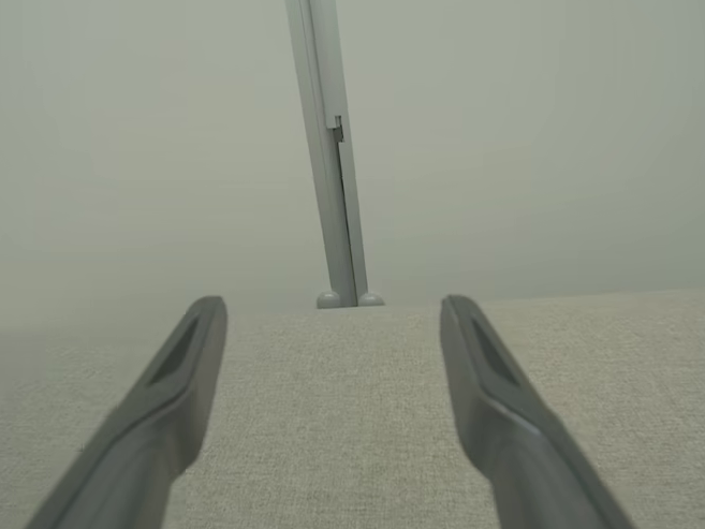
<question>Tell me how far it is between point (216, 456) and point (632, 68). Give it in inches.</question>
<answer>24.5 inches.</answer>
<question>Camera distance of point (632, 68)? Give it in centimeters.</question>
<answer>63.1 centimeters.</answer>
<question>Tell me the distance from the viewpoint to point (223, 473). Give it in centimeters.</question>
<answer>29.2 centimeters.</answer>
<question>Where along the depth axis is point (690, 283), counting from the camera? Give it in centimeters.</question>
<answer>71.1 centimeters.</answer>
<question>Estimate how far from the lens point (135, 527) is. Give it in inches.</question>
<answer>2.5 inches.</answer>
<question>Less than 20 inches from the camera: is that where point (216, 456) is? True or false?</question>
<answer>True.</answer>
